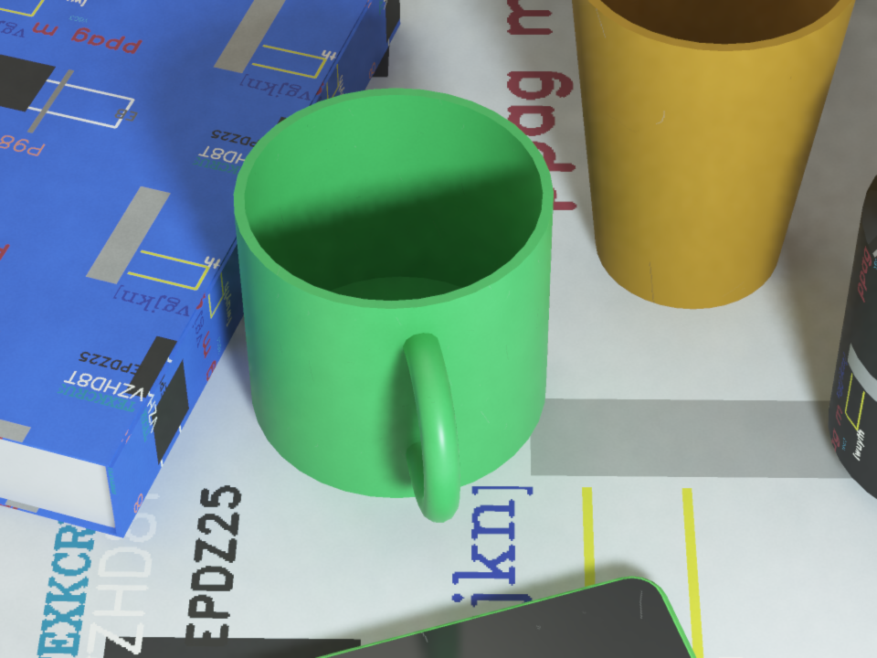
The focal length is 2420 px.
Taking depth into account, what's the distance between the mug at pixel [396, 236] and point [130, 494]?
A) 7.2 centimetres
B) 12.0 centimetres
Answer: B) 12.0 centimetres
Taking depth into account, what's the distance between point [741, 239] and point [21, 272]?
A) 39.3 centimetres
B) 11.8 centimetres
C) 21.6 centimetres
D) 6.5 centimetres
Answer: C) 21.6 centimetres
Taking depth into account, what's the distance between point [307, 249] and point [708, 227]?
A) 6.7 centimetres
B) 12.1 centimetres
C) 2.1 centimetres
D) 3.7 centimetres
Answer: B) 12.1 centimetres
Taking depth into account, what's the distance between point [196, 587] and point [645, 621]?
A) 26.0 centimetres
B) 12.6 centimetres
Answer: B) 12.6 centimetres
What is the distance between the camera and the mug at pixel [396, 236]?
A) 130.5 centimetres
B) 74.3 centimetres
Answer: B) 74.3 centimetres
